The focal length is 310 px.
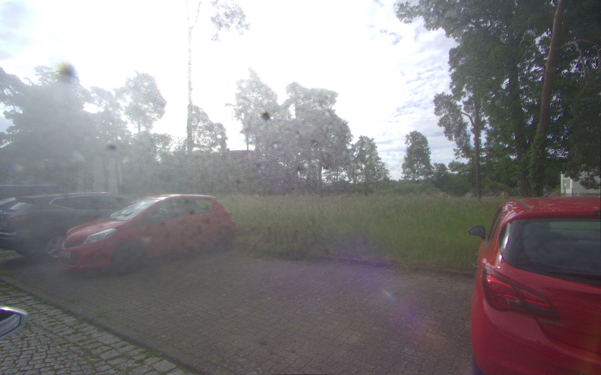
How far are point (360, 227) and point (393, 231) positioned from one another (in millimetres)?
824

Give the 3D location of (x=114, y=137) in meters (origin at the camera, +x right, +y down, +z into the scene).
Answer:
(-43.51, -12.49, 71.62)

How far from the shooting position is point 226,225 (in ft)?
26.7

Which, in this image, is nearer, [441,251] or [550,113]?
[441,251]

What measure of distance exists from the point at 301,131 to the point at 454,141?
23.4m

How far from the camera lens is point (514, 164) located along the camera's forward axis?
22903mm

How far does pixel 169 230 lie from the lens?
6.74 meters

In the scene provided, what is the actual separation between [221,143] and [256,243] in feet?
225

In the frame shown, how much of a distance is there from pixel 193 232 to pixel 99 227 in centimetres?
191

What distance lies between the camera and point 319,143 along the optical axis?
2085 inches

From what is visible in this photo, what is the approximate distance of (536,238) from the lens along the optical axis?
2.29m

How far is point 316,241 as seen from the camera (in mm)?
7773

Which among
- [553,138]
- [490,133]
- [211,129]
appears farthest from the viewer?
[211,129]

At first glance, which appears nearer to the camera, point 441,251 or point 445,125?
point 441,251

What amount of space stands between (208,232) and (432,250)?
5.20 metres

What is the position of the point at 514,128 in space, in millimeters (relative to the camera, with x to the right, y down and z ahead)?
(15307, -4428, 21988)

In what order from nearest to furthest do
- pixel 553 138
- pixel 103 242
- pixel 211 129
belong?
pixel 103 242, pixel 553 138, pixel 211 129

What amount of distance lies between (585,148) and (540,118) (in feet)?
17.7

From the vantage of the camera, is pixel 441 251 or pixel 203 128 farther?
pixel 203 128

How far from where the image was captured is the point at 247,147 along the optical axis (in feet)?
200

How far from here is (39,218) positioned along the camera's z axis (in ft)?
22.9

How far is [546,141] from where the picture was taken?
1936cm

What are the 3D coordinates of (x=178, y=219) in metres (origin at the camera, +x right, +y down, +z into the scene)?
(-2.79, 0.58, 6.99)
